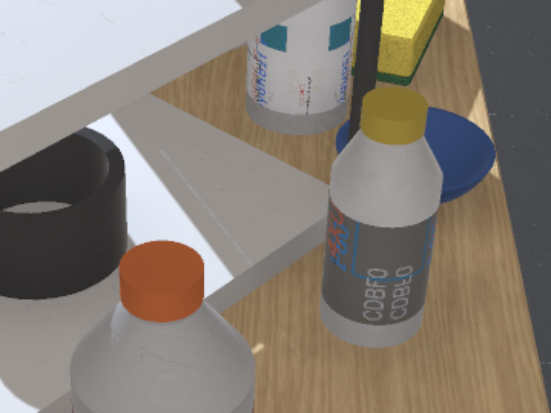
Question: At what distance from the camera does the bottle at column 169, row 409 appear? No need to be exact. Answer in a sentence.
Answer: Seen from the camera, the bottle at column 169, row 409 lies at a depth of 0.46 m.

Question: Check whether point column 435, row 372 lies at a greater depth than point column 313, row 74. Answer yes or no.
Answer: No.

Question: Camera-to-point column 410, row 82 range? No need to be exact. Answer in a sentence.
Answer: The range from the camera to point column 410, row 82 is 0.87 m.

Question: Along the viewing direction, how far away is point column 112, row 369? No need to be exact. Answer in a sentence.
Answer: Looking through the camera, point column 112, row 369 is about 0.47 m away.

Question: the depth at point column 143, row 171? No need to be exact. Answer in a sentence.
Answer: In camera coordinates, point column 143, row 171 has a depth of 0.75 m.

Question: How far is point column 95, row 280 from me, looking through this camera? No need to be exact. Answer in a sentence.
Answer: Point column 95, row 280 has a depth from the camera of 0.67 m.

